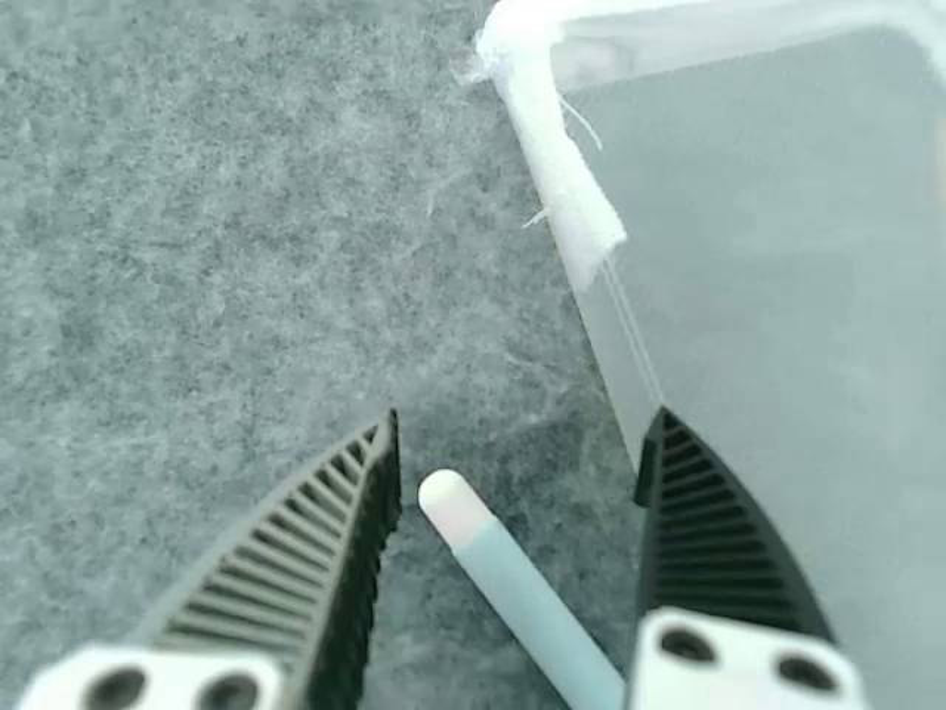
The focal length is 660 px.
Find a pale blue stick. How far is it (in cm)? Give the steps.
Location: (504, 586)
Opposite edges: (498, 613), (543, 577)
Apparent size = √((543 - 498)² + (613 - 577)²) = 58 px
Physical size ≈ 1.2 cm
Depth = focal length × physical size / apparent size = 660 × 1.2 / 58 = 13.7 cm
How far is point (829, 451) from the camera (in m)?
0.15
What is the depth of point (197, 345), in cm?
15.4
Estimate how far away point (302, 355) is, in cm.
15.5
